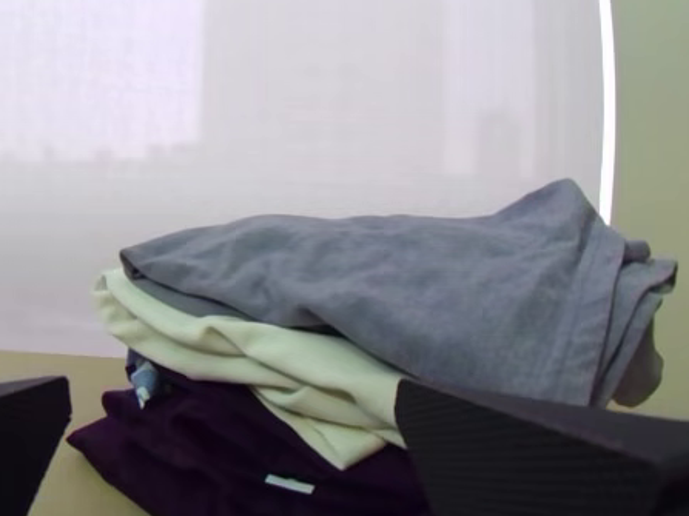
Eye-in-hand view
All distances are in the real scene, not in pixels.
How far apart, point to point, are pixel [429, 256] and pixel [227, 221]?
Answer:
around 17.4 inches
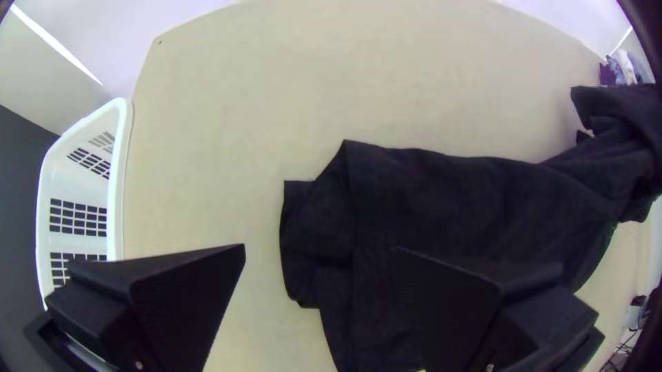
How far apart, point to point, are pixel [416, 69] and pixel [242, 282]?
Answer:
around 10.2 inches
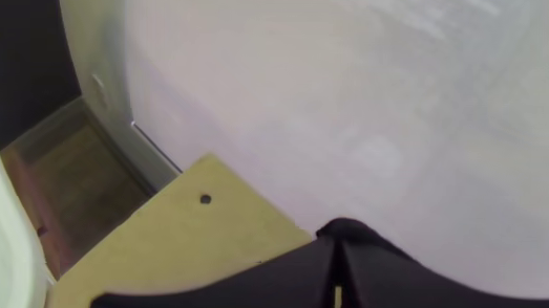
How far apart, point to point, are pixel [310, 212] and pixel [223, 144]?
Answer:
around 6.3 inches
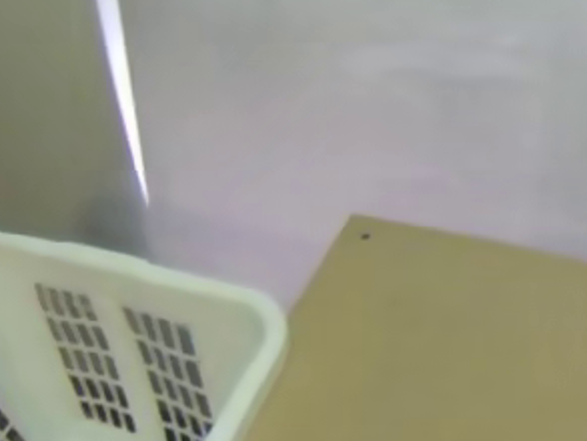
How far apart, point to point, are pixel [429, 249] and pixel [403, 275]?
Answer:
around 1.5 inches
